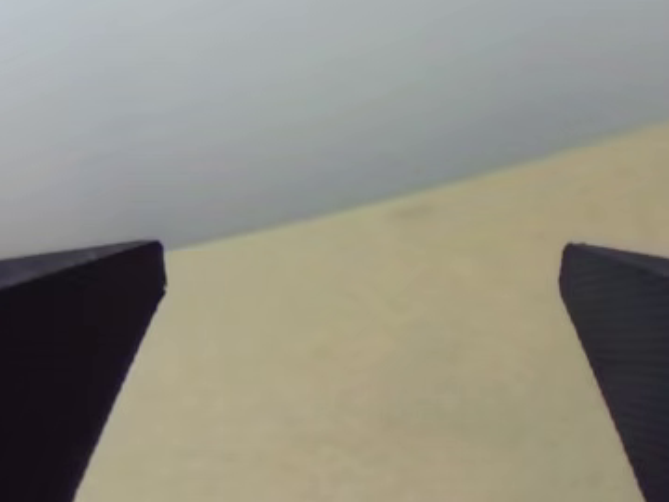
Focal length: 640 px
Query: Please compare point (116, 235) and point (391, 268) and say which is nearer to the camera.
Result: point (391, 268)
Query: Please report the distance between the lens and point (235, 19). Use centimetres. Just the number.
Result: 63.3
Query: Distance between point (391, 268) and point (523, 369) please
Use centimetres. Just the number.
Result: 16.5
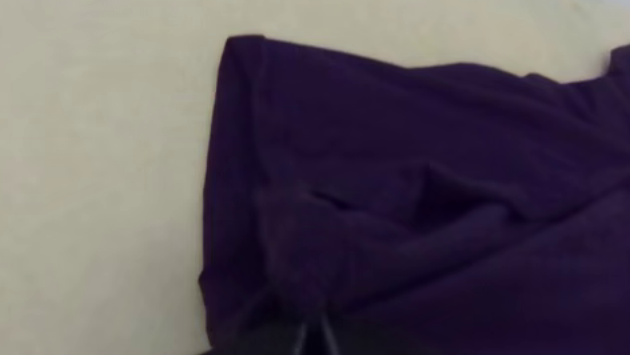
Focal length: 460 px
Query: Please compare point (254, 215) and point (330, 0) and say which is nearer to the camera.
Result: point (254, 215)
Query: Please report the distance between the lens and point (171, 215). Use centimetres. Just the number.
Result: 26.8
Query: Distance between point (338, 35) and point (171, 215) please
Use centimetres. Just the number.
Result: 20.8
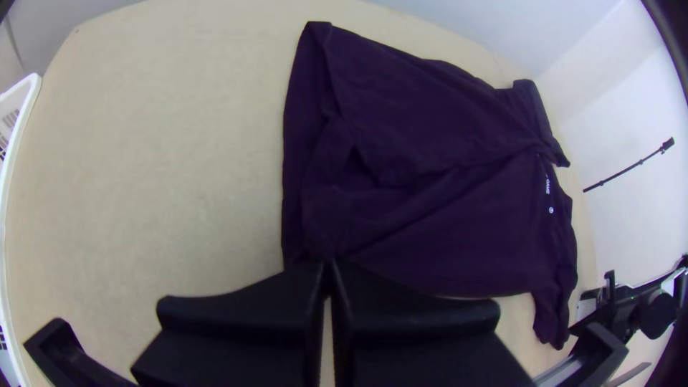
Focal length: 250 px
Query: Please compare point (243, 31) and point (216, 106) and say which is nearer to the camera.
Result: point (216, 106)
Query: Please report the distance between the lens and point (125, 254). Use centimetres. Just the number.
Result: 13.4
Query: Distance between point (216, 106) and point (243, 31) please
Use centimetres. Just the number.
Result: 12.4
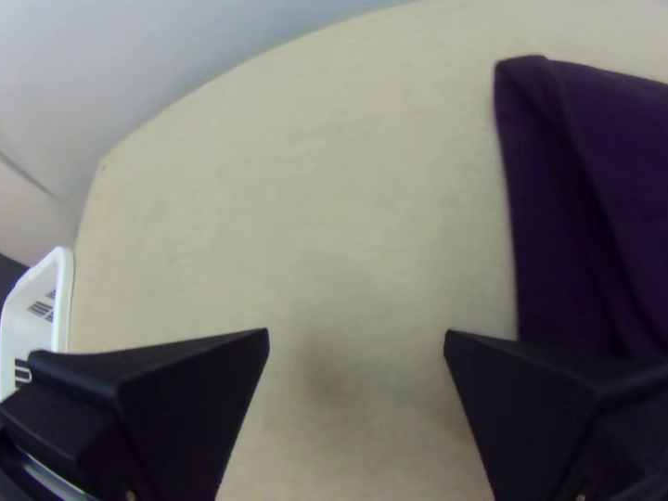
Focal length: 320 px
Query: Please compare point (510, 395) and point (284, 457) and say which is nearer to the camera.
Result: point (510, 395)
Query: Please report the distance between the lens and point (380, 376). Use centimetres. Just the number.
Result: 12.2
Query: Distance between point (284, 457) and point (256, 395) please
Use centimetres. Just the number.
Result: 3.3
